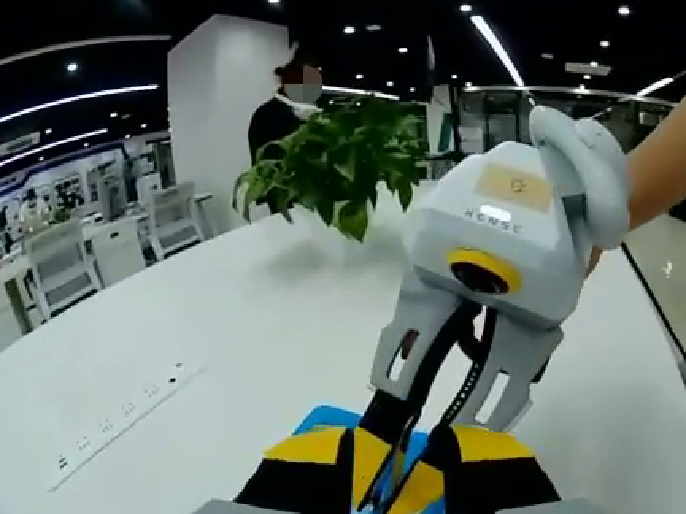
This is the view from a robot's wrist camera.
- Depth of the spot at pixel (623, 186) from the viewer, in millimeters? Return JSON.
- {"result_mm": 82}
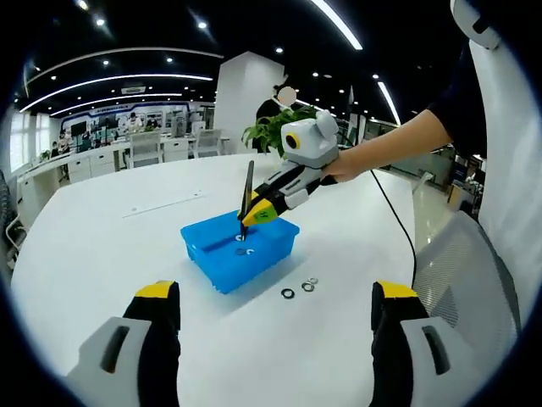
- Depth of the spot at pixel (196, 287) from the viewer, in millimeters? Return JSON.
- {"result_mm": 217}
